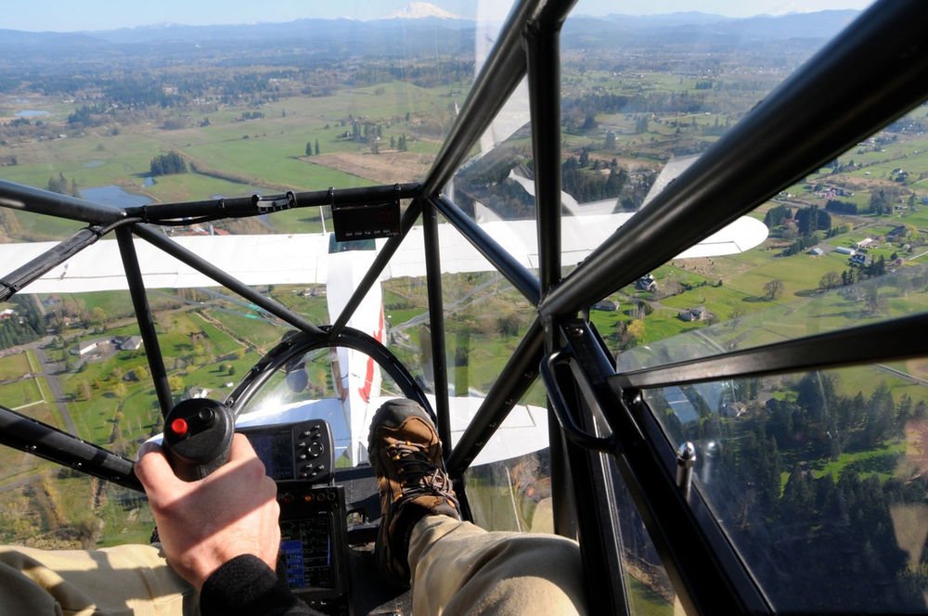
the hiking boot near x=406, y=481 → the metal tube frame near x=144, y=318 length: 0.553 meters
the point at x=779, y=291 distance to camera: 0.643 meters
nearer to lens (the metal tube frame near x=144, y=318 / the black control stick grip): the black control stick grip
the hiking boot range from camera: 1.338 meters
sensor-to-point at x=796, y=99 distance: 0.533 meters
